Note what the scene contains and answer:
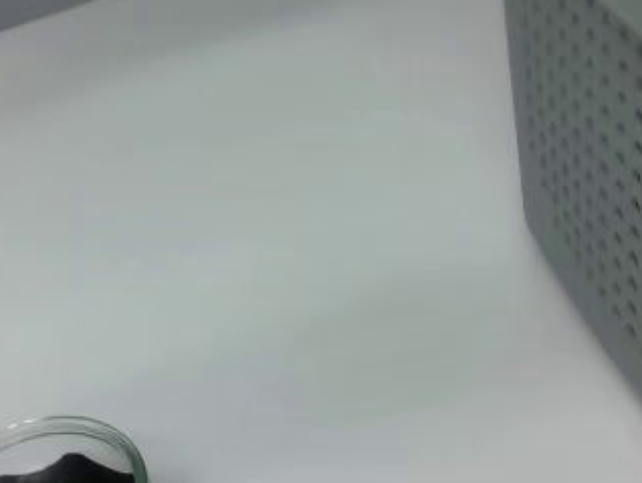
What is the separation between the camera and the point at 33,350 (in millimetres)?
495

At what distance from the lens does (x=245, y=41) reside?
652 millimetres

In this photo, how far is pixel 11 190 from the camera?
585mm

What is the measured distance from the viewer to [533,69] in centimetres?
41.7

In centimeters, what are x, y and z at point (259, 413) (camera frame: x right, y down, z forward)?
(-2.3, 6.3, 44.8)

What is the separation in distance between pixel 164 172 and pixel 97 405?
0.479 feet

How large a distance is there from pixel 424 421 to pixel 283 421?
0.051 metres

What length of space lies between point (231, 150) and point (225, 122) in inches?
0.96

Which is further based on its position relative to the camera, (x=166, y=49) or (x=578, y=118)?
(x=166, y=49)

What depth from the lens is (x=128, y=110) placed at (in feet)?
2.041

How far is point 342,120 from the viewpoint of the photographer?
1.911 ft

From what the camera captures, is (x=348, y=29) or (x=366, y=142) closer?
(x=366, y=142)

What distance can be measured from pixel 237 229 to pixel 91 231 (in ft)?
0.228

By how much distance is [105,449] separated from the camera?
392 millimetres

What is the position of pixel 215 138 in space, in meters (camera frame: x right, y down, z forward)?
(-0.051, -0.050, 0.589)

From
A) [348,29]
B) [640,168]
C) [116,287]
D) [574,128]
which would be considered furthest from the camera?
[348,29]

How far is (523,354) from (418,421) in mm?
48

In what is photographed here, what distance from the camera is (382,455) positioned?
1.391 ft

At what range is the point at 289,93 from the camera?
60.7 centimetres

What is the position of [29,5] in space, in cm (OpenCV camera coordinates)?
(-19.8, -16.0, 82.5)

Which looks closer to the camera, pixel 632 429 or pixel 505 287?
pixel 632 429

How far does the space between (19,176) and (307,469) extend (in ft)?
0.812

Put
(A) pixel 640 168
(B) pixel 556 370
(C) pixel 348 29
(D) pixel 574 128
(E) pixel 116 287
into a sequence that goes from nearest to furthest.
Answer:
1. (A) pixel 640 168
2. (D) pixel 574 128
3. (B) pixel 556 370
4. (E) pixel 116 287
5. (C) pixel 348 29
